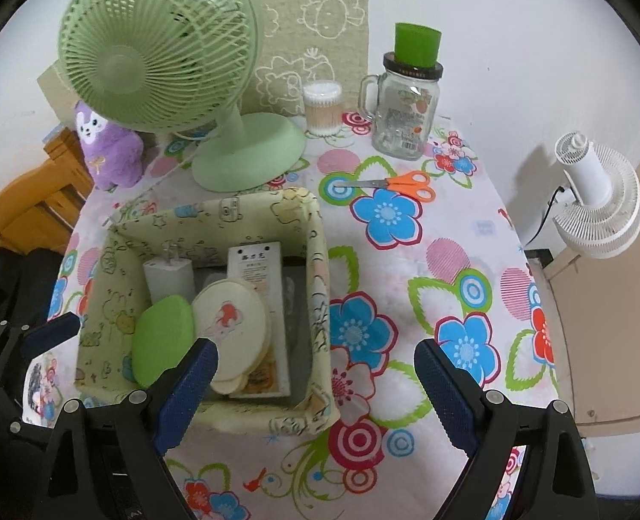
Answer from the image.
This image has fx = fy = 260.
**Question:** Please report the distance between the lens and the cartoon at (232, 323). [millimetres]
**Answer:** 169 mm.

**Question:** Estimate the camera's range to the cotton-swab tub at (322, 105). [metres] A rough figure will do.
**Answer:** Roughly 0.32 m from the viewpoint.

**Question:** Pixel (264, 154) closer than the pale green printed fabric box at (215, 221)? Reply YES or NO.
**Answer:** NO

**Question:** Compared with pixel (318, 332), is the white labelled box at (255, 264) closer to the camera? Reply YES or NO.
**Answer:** NO

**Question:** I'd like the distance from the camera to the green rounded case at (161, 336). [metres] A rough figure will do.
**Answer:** Its depth is about 0.18 m.

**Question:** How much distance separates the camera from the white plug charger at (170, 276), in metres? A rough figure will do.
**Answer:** Roughly 0.20 m.

